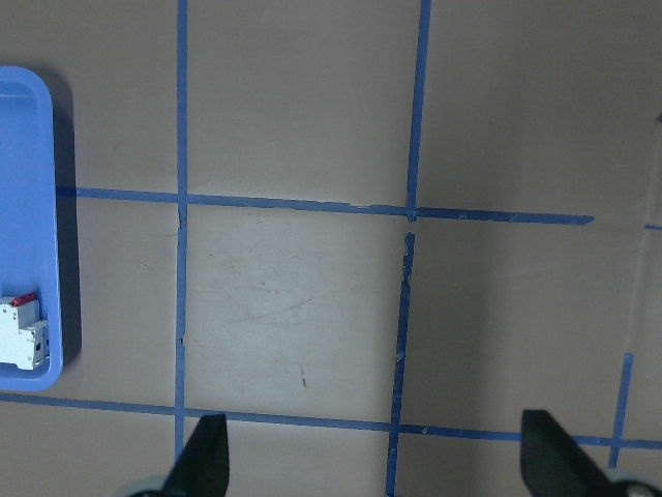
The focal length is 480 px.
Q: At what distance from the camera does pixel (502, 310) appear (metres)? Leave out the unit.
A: 0.508
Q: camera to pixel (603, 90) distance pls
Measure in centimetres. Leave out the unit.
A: 47.2
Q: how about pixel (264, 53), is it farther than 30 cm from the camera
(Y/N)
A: Y.
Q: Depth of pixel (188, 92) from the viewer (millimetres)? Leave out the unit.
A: 491
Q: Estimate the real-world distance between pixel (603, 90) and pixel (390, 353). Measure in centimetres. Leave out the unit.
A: 34.2
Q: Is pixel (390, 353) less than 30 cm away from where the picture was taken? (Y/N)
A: N.
